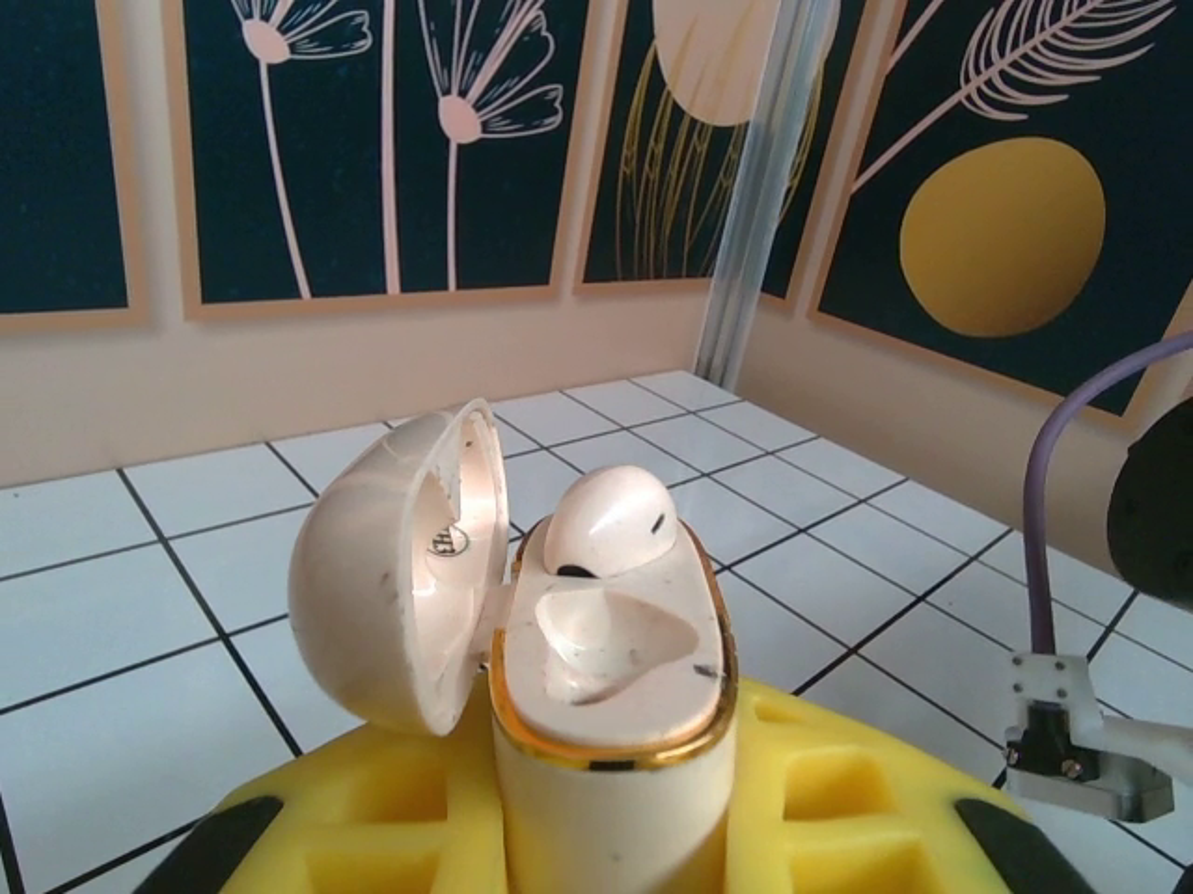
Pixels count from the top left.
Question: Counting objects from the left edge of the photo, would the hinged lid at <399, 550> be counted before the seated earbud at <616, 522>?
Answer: Yes.

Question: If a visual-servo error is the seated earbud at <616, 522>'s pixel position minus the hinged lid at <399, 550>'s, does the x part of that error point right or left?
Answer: Right.

